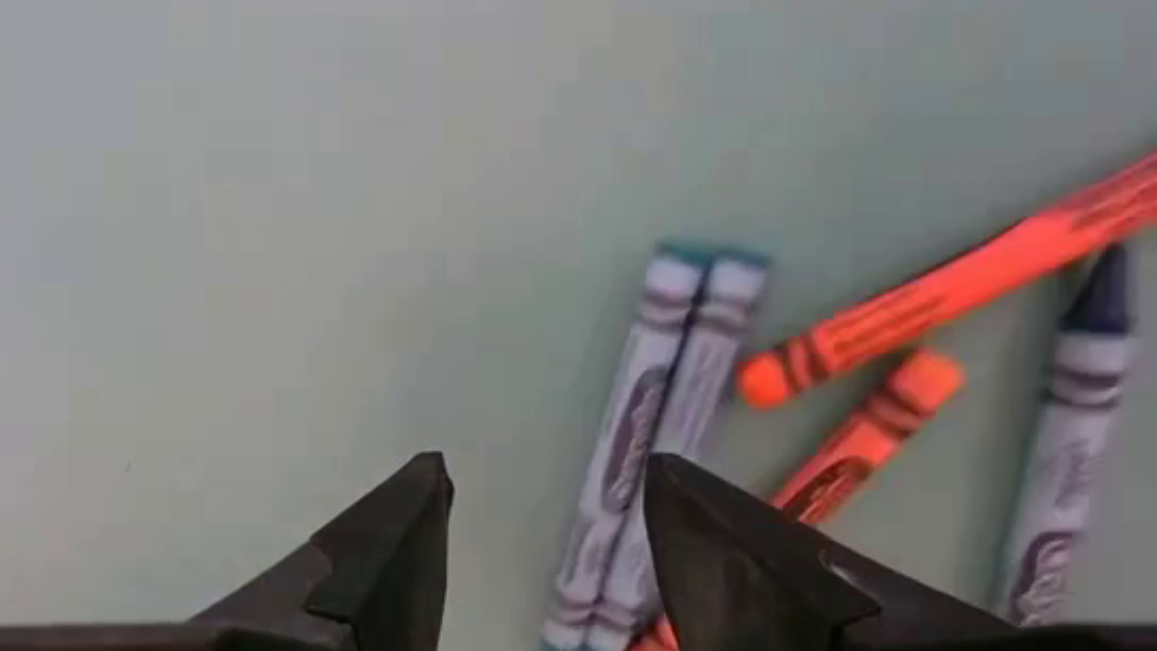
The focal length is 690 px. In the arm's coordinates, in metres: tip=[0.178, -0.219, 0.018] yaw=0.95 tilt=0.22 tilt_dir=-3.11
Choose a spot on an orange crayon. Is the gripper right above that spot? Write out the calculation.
Orange crayon: at (1107, 211)
Going straight down, the gripper lands at: (552, 443)
Error right in the image ≈ 0.082 m
Error up in the image ≈ 0.042 m
Image right, in the arm's axes = (cos(yaw), sin(yaw)) = (cos(0.95), sin(0.95)) = (0.582, 0.813)
Image up, in the arm's axes = (-sin(yaw), cos(yaw)) = (-0.813, 0.582)
Move = error right × image right + error up × image up = 0.082 × (0.582, 0.813) + 0.042 × (-0.813, 0.582) = (0.014, 0.091) m
Goal = tip + move = (0.178, -0.219) + (0.014, 0.091) = (0.192, -0.128) m
Length of the move = √(0.014² + 0.091²) = 0.092 m
Lined up (within 0.02 m)? 0.092 ≥ 0.02, so no
